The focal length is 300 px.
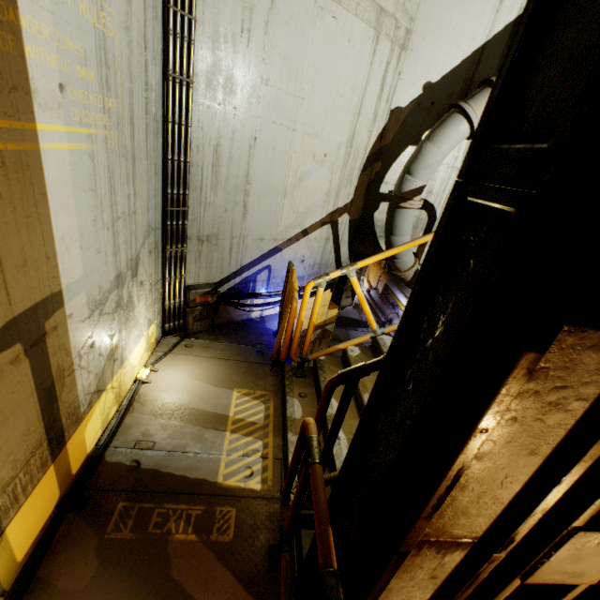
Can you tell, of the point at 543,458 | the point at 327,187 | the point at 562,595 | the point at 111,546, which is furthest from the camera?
the point at 327,187

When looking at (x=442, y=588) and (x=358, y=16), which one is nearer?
(x=442, y=588)

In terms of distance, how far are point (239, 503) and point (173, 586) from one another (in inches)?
28.3

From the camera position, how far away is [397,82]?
542 cm

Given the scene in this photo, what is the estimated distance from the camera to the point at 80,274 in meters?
2.32

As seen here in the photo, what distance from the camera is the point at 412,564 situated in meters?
1.52

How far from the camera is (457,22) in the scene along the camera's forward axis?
5.09 metres

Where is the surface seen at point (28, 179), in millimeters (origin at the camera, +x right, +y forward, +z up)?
(-1530, 1691, 679)

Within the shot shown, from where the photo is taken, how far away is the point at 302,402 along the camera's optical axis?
3.75 meters

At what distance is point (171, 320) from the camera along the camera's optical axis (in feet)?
15.2

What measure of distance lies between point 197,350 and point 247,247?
6.02 ft

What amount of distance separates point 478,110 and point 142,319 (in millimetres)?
5732

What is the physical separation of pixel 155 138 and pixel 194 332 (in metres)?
2.82

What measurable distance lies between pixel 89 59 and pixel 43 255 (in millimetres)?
1383

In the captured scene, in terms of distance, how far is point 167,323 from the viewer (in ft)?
15.1

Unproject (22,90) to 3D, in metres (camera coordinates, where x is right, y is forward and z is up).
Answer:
(-1.45, 1.56, 1.09)

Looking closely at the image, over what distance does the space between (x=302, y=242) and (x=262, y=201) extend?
1.25m

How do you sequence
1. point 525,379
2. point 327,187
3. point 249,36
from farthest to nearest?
point 327,187, point 249,36, point 525,379

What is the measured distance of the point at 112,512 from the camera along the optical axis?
8.28ft

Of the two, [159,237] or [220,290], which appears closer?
[159,237]

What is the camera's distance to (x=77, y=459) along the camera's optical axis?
2.70 meters

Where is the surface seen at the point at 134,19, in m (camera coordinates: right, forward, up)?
(-1.40, 2.54, 2.38)

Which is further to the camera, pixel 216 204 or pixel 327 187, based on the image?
pixel 327 187
